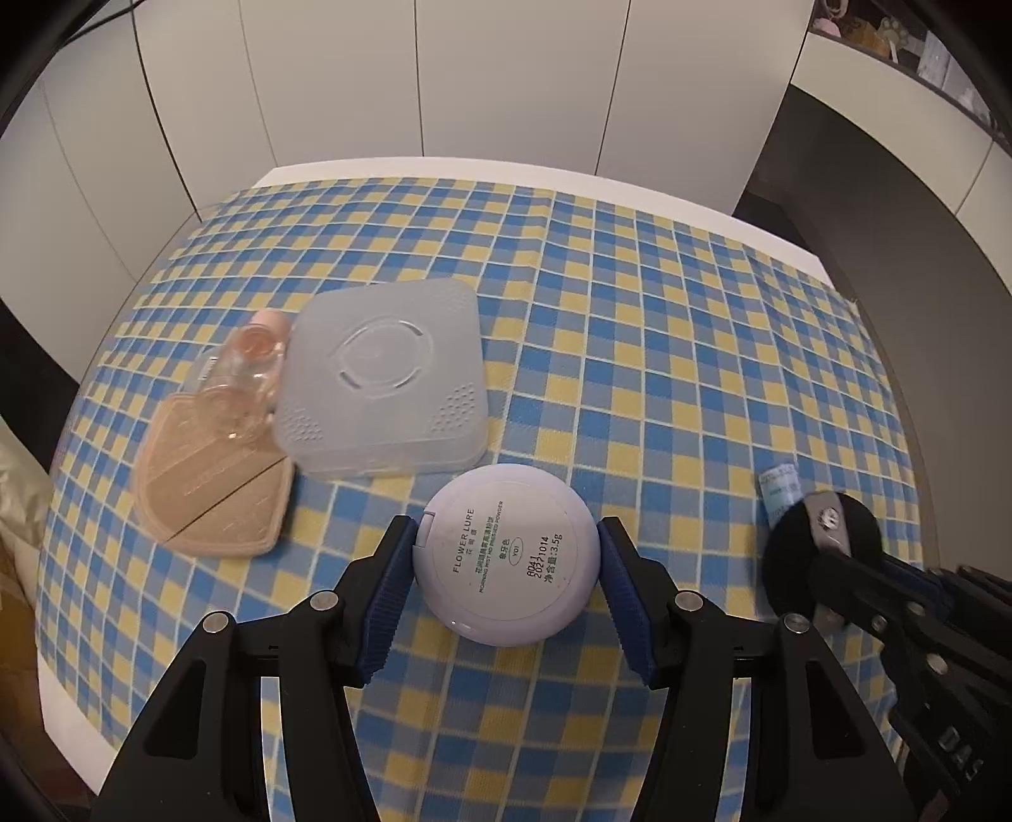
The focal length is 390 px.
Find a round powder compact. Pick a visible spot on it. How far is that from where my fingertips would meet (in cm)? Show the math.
Where the fingertips would meet: at (502, 529), depth: about 13.1 cm
Round powder compact: at (507, 546), depth: about 10.9 cm
Forward = object depth - fingertip depth = 10.9 - 13.1 = -2.2 cm
Right of the fingertips: about 0.1 cm
Down from the fingertips: about -0.1 cm
Straight-line distance = sqrt(forward^2 + right^2 + down^2) = sqrt((-2.2)^2 + 0.1^2 + (-0.1)^2) = 2.2 cm
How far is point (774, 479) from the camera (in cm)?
13.7
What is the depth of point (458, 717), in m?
0.11
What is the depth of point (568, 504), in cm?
11.5
